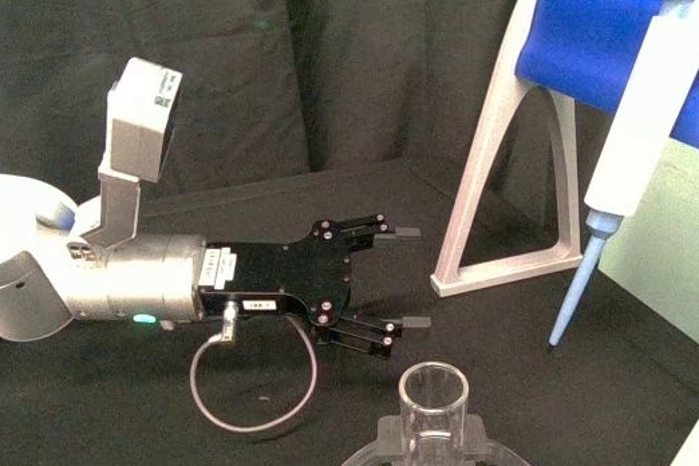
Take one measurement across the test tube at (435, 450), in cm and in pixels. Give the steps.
True size ≈ 1.6 cm
Endpoints: (403, 450), (463, 450)
Size in pixels = 463 − 403 = 60 px
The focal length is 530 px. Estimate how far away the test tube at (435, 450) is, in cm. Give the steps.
Distance from the camera = focal length × true size ÷ size in pixels = 530 × 1.6 ÷ 60 = 14.1 cm
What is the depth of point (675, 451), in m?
0.359
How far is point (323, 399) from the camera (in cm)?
40.1
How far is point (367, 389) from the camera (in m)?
0.410
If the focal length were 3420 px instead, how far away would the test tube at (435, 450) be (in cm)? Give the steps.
Distance from the camera = focal length × true size ÷ size in pixels = 3420 × 1.6 ÷ 60 = 91.2 cm
